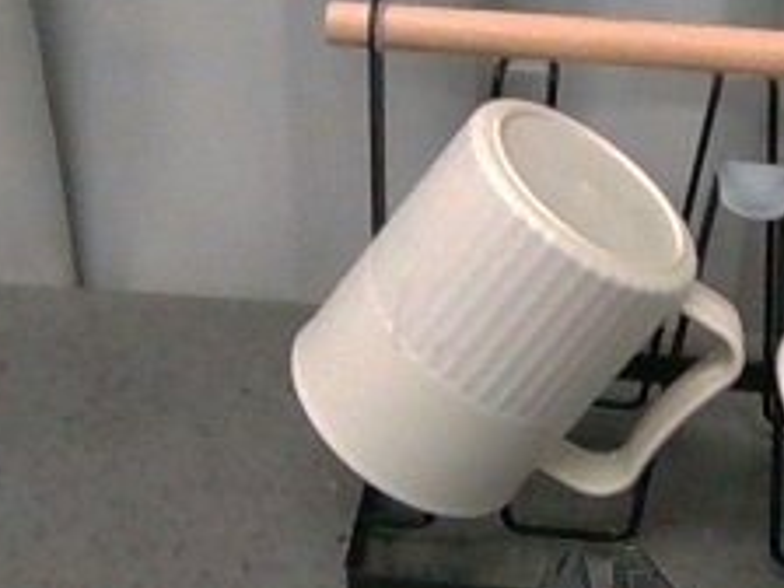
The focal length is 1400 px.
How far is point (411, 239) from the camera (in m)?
0.378
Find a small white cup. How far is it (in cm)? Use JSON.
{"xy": [537, 257], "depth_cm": 35.3}
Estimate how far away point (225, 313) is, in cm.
59.1
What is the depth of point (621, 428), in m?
0.461
